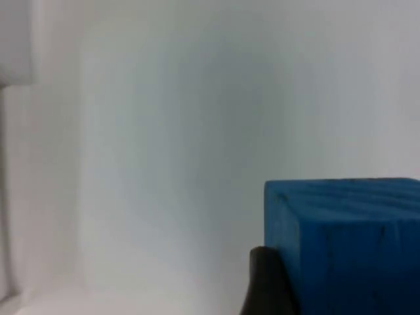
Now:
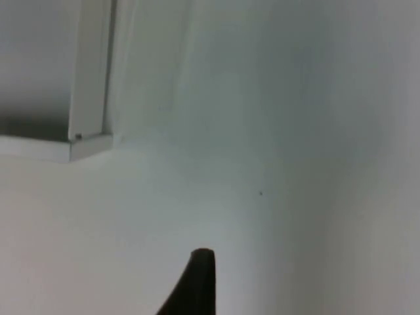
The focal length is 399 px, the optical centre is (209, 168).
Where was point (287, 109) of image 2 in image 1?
[195, 237]
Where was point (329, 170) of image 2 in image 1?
[246, 292]
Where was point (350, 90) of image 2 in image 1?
[251, 210]
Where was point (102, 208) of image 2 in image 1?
out of view
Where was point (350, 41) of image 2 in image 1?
[242, 164]
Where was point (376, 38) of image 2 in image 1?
[265, 158]
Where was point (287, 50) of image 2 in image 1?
[186, 181]
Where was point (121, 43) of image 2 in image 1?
[20, 198]
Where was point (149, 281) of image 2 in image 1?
out of view
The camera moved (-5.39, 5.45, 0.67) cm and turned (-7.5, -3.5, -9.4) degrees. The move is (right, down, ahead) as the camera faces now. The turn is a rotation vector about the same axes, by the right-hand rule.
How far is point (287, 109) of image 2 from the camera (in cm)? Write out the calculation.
In image 1: (195, 237)
Lens distortion: small
Without the rotation = (195, 237) rotated by (7.5, 3.5, 9.4) degrees = (213, 183)
Parallax in x = 213 - 287 = -74 px
Pixels from centre = 213 - 209 = 4 px
Depth = (focal length × move right - pixels from centre × move ahead) / parallax = (399 × (-5.39) - 4 × 0.67) / (-74) = (-2150.61 - 2.68) / (-74) = -2153.29 / (-74) = 29.1 cm
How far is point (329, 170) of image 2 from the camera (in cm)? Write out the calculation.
In image 1: (246, 292)
Lens distortion: small
Without the rotation = (246, 292) rotated by (7.5, 3.5, 9.4) degrees = (253, 244)
Parallax in x = 253 - 329 = -76 px
Pixels from centre = 253 - 209 = 44 px
Depth = (focal length × move right - pixels from centre × move ahead) / parallax = (399 × (-5.39) - 44 × 0.67) / (-76) = (-2150.61 - 29.48) / (-76) = -2180.09 / (-76) = 28.7 cm
